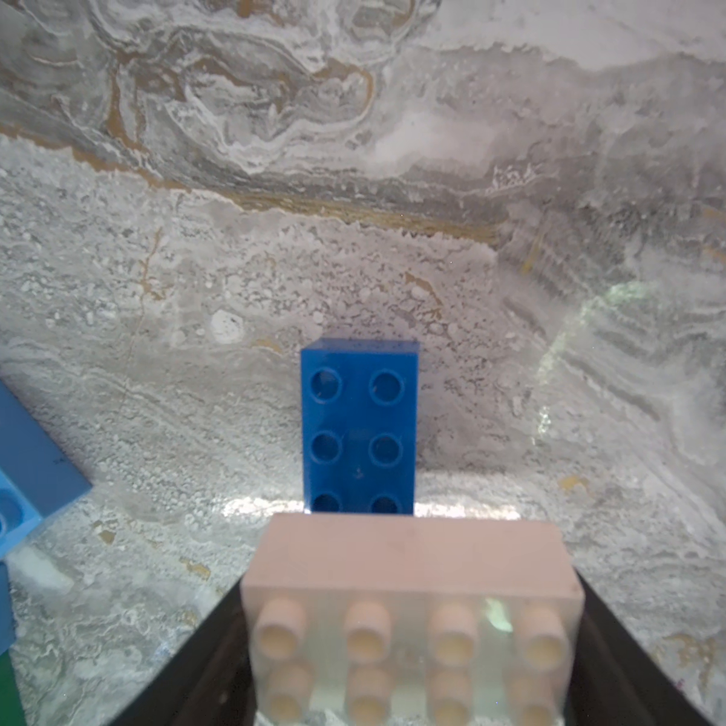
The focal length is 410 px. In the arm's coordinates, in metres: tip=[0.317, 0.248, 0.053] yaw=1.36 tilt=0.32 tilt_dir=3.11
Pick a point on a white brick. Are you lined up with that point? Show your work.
White brick: pixel (412, 561)
Going straight down, the gripper lands at: (408, 587)
Offset right in the image ≈ 0.001 m
Offset up in the image ≈ 0.018 m
Image right, in the arm's axes = (cos(yaw), sin(yaw)) = (cos(1.36), sin(1.36)) = (0.209, 0.978)
Image up, in the arm's axes = (-sin(yaw), cos(yaw)) = (-0.978, 0.209)
Move = offset right * image right + offset up * image up = 0.001 * (0.209, 0.978) + 0.018 * (-0.978, 0.209) = (-0.017, 0.005) m
New position = tip + move = (0.317, 0.248) + (-0.017, 0.005) = (0.300, 0.253) m
Length of the move = sqrt((-0.017)^2 + 0.005^2) = 0.018 m
Lined up (within 0.02 m)? 0.018 < 0.02, so yes
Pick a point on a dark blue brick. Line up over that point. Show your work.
Dark blue brick: pixel (359, 426)
Going straight down, the gripper lands at: (408, 587)
Offset right in the image ≈ -0.015 m
Offset up in the image ≈ 0.029 m
Image right, in the arm's axes = (cos(yaw), sin(yaw)) = (cos(1.36), sin(1.36)) = (0.209, 0.978)
Image up, in the arm's axes = (-sin(yaw), cos(yaw)) = (-0.978, 0.209)
Move = offset right * image right + offset up * image up = -0.015 * (0.209, 0.978) + 0.029 * (-0.978, 0.209) = (-0.031, -0.009) m
New position = tip + move = (0.317, 0.248) + (-0.031, -0.009) = (0.286, 0.239) m
Length of the move = sqrt((-0.031)^2 + (-0.009)^2) = 0.032 m
Lined up before moving (within 0.02 m)? 0.032 >= 0.02, so no
